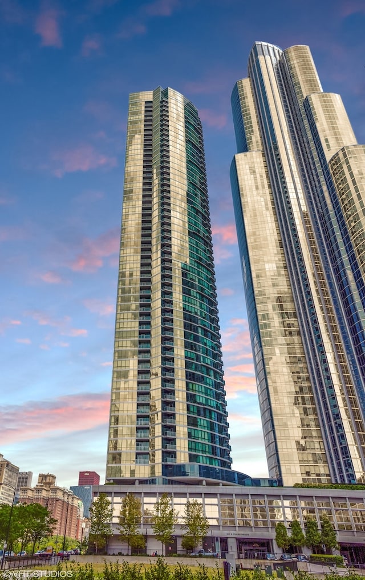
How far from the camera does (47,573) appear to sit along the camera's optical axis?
104 ft

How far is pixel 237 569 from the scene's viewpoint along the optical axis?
121 feet

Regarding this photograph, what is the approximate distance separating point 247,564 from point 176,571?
1848 inches

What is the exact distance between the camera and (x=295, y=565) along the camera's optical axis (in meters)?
54.9

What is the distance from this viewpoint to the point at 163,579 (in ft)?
76.2

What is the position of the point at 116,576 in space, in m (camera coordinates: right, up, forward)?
(-3.86, -16.63, 23.84)

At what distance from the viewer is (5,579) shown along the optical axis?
2436cm

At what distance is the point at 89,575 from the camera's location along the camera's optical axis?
23.6m

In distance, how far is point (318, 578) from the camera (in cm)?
4412

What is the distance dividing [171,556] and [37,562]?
25494 mm

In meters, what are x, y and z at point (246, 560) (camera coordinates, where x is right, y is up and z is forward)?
(9.77, -41.54, 63.06)

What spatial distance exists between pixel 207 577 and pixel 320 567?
41.3 m

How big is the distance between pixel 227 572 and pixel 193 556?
43.7 metres

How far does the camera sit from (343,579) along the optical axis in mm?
24719

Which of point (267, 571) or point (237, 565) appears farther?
point (237, 565)

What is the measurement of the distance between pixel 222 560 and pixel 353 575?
46059 mm

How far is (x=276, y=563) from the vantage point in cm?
5750

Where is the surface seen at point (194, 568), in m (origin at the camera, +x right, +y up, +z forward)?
(1.69, -40.05, 59.19)

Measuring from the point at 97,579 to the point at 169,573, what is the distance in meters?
6.59
